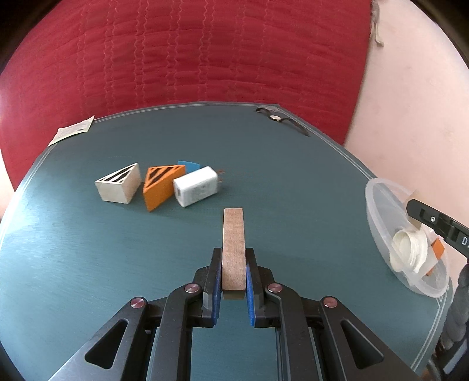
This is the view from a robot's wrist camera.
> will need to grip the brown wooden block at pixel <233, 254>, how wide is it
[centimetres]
1.4
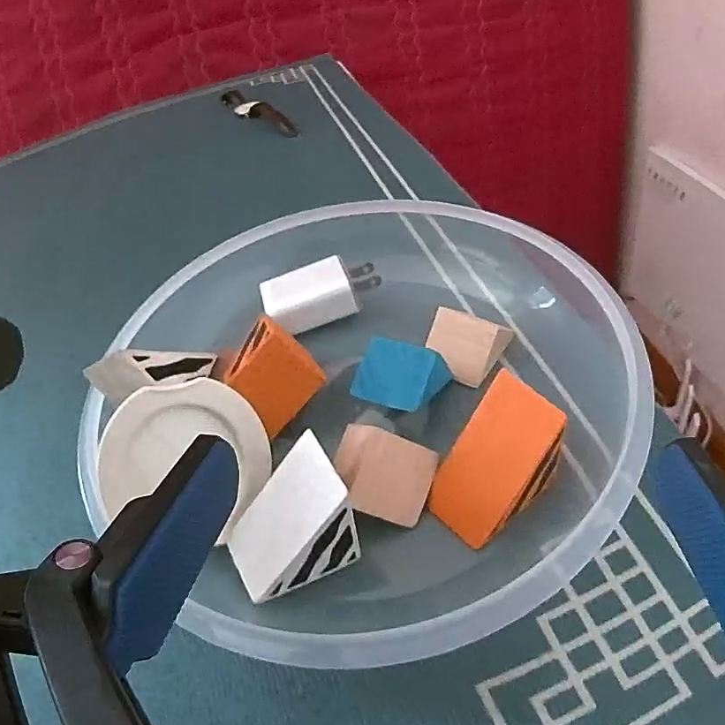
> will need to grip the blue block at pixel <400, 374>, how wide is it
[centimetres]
3.4
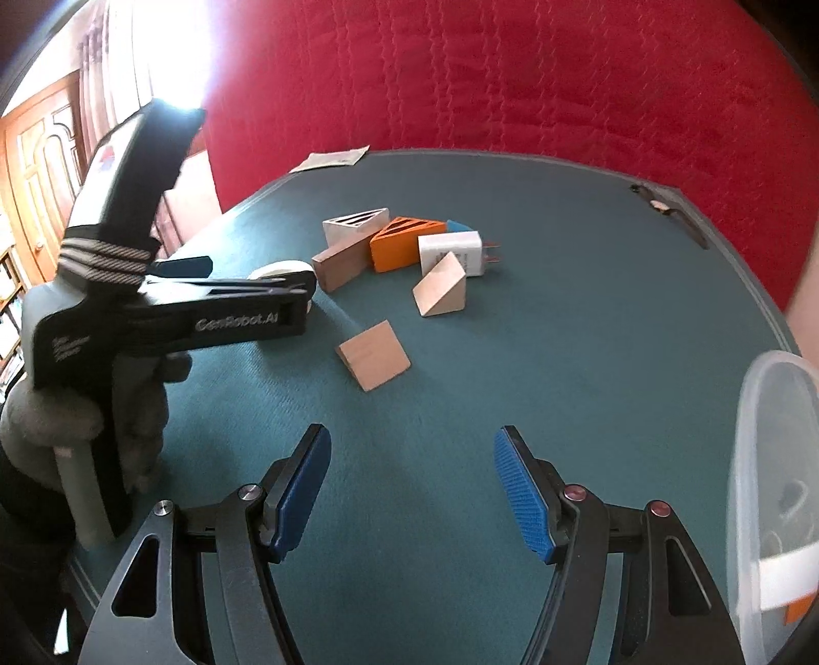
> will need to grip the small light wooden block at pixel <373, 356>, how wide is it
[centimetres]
3.0
